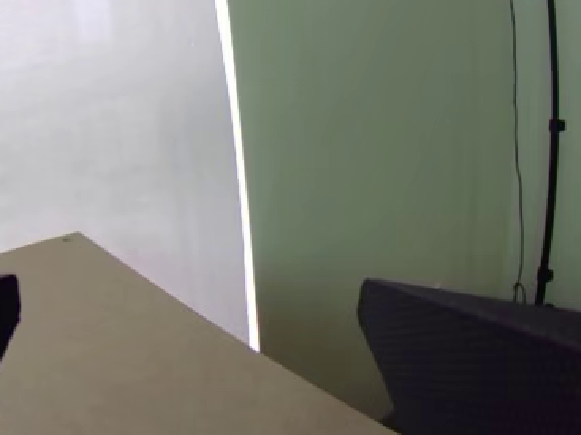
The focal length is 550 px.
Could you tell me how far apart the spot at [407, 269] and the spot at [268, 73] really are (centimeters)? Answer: 55.1
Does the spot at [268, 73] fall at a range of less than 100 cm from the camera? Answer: yes
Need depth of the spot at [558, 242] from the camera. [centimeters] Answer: 123.2
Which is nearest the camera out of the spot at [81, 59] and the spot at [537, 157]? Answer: spot at [81, 59]
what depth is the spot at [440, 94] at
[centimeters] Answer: 108.8
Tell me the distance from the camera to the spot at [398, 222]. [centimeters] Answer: 105.9
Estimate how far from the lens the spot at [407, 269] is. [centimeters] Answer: 112.1
